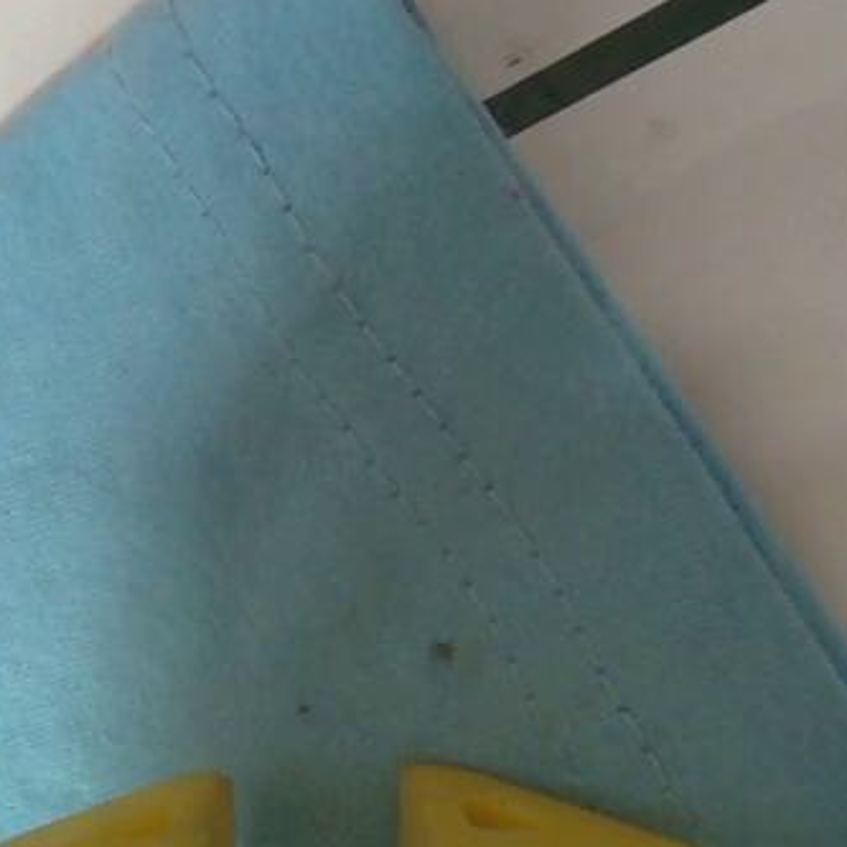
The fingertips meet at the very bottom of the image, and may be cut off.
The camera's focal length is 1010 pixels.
Gripper-to-blue cloth located at (230,400) alignment offset, please. Give it in millimeters. Number only. Positive means right and down.
=> -9, -32
depth of the blue cloth located at (230,400)
Give it in millimeters. Number only.
=> 101
